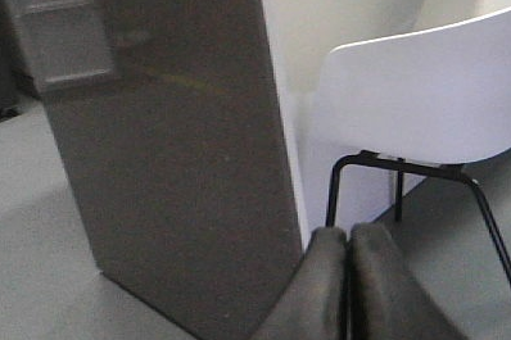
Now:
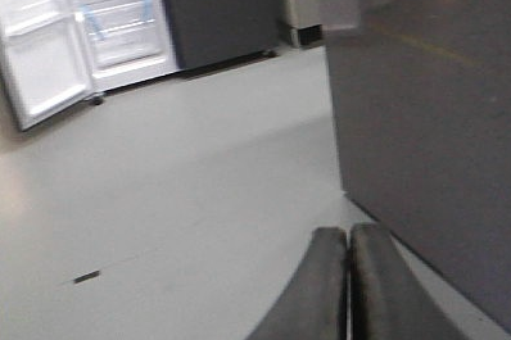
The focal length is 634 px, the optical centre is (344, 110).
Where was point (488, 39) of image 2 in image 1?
[210, 92]
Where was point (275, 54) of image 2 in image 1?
[16, 112]
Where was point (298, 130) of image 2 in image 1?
[42, 201]
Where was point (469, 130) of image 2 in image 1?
[210, 190]
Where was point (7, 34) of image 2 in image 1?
out of view
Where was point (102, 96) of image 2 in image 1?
out of view
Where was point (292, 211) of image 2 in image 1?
[33, 305]
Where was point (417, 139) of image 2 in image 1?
[162, 204]
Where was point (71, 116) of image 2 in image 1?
out of view
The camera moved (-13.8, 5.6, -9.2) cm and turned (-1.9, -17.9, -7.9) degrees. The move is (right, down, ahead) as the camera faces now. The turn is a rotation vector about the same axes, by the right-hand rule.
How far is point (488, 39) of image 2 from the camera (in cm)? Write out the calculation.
Same point in image 1: (210, 92)
Lens distortion: small
With the camera's turn undone = (210, 92) rotated by (1.9, 17.9, 7.9) degrees = (415, 67)
Disparity in x = 415 - 488 = -73 px
Pixels from centre = 415 - 344 = 71 px
Depth = (focal length * move right - pixels from centre * move ahead) / disparity = (634 * (-13.8) - 71 * (-9.2)) / (-73) = (-8749.2 - (-653.2)) / (-73) = -8096 / (-73) = 110.9 cm
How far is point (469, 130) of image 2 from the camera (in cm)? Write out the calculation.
Same point in image 1: (210, 190)
Lens distortion: small
With the camera's turn undone = (210, 190) rotated by (1.9, 17.9, 7.9) degrees = (402, 162)
Disparity in x = 402 - 469 = -67 px
Pixels from centre = 402 - 344 = 58 px
Depth = (focal length * move right - pixels from centre * move ahead) / disparity = (634 * (-13.8) - 58 * (-9.2)) / (-67) = (-8749.2 - (-533.6)) / (-67) = -8215.6 / (-67) = 122.6 cm
